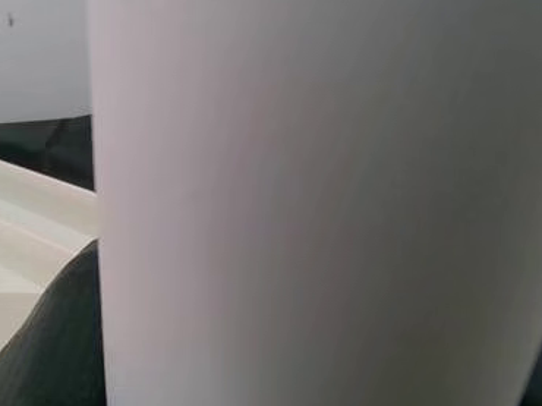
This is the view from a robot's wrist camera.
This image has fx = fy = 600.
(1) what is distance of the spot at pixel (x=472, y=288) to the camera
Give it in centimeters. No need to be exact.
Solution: 5
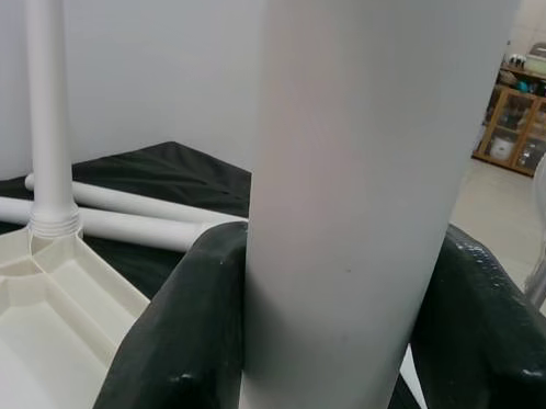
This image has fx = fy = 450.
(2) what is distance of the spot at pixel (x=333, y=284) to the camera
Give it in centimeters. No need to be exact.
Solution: 7
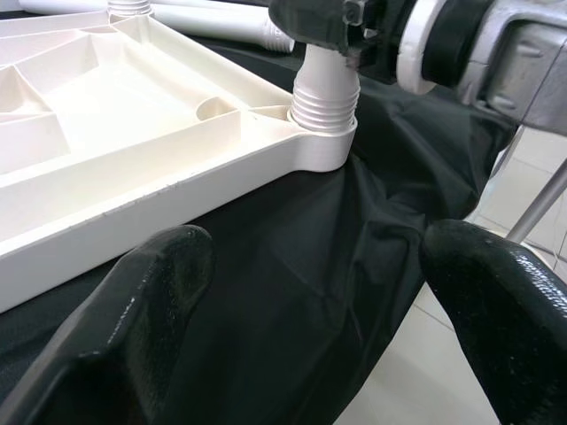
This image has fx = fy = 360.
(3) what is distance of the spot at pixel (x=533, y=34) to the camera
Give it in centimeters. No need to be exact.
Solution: 14
